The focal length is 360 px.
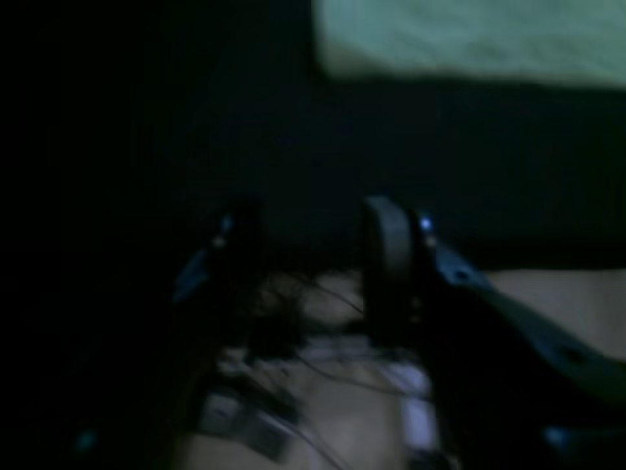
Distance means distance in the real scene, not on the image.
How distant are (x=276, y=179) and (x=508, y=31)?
0.156 meters

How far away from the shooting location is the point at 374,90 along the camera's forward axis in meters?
0.187

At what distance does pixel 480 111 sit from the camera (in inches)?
7.44

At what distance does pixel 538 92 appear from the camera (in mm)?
193

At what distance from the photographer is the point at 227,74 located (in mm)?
184

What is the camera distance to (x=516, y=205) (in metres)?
0.184

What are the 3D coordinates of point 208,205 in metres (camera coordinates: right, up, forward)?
(-0.051, 0.014, 0.175)

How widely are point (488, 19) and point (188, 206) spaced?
193mm

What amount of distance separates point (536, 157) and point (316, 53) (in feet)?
0.427

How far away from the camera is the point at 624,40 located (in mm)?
202

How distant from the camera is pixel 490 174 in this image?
0.185 meters

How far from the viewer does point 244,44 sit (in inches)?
7.36

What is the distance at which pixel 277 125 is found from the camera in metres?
0.182

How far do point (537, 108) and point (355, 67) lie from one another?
10.2 centimetres

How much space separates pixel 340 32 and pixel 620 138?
166 mm

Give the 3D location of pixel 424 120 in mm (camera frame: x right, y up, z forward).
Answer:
(59, 60, 186)

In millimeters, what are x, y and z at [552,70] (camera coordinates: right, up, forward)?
(134, 92, 195)

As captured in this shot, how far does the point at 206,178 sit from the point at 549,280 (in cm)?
19.6
